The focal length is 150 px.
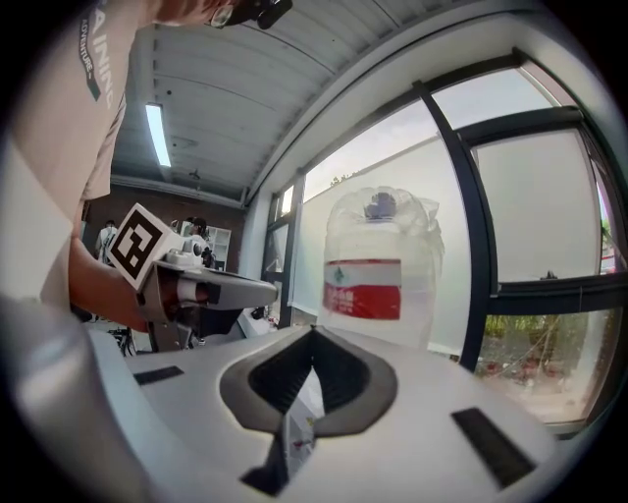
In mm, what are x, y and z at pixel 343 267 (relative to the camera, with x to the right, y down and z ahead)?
(52, 28, 265)

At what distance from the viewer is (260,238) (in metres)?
2.52

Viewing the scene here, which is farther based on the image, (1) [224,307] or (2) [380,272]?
(2) [380,272]

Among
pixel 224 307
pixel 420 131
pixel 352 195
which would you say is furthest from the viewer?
pixel 420 131

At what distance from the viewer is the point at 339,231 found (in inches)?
11.51

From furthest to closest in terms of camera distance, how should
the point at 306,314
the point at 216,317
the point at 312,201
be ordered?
1. the point at 312,201
2. the point at 306,314
3. the point at 216,317

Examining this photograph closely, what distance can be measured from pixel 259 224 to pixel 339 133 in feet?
6.22

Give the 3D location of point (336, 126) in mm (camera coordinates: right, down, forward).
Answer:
(216, -1301, 1244)

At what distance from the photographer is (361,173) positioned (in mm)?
1139

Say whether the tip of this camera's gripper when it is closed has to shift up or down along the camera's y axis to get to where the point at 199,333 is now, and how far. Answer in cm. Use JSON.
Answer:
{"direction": "down", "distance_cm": 5.6}

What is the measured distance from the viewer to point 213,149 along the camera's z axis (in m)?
1.80

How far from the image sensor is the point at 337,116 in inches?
44.29

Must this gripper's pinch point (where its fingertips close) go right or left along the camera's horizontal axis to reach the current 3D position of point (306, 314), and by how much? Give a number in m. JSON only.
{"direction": "left", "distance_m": 0.083}

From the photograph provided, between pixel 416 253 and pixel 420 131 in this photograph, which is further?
pixel 420 131

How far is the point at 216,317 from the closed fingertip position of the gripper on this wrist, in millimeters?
139

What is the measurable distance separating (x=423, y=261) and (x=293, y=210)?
71.93 inches

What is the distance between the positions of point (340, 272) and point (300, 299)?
1.43 metres

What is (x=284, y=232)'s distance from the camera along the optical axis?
7.313 feet

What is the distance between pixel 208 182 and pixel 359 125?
124.75 inches

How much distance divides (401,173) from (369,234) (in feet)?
3.06

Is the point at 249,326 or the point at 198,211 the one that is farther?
the point at 198,211

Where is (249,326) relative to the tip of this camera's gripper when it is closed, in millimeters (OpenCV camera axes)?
(-908, 984, 1743)

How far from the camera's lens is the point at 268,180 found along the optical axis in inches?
89.56

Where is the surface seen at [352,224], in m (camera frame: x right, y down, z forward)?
(0.070, -0.052, 0.268)

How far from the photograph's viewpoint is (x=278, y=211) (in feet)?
8.55

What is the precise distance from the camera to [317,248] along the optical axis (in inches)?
58.81

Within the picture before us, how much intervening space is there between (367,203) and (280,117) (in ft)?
6.59
